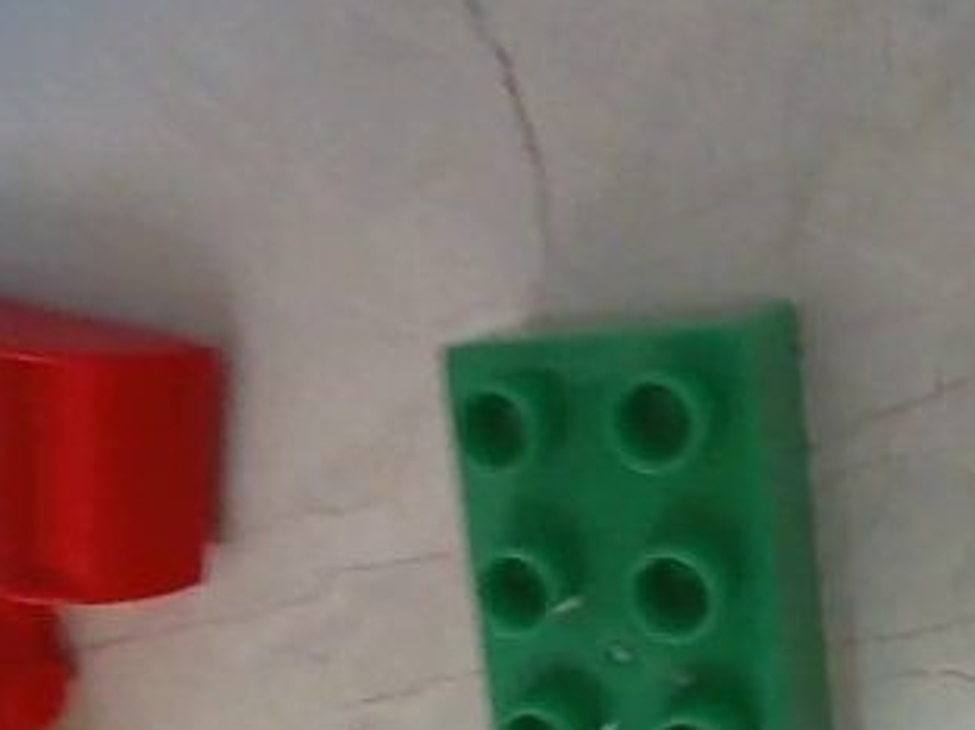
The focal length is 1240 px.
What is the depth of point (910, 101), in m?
0.118
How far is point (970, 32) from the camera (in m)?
0.115
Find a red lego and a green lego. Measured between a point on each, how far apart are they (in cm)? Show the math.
Red lego: at (29, 452), depth ≈ 14.7 cm
Green lego: at (628, 452), depth ≈ 11.0 cm
Difference in the image plane ≈ 7.0 cm
Depth difference = 14.7 − 11.0 = 3.7 cm
Straight-line distance = √(difference in the image plane² + depth difference²) = √(7.0² + 3.7²) = 7.9 cm
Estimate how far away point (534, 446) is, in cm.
11.5
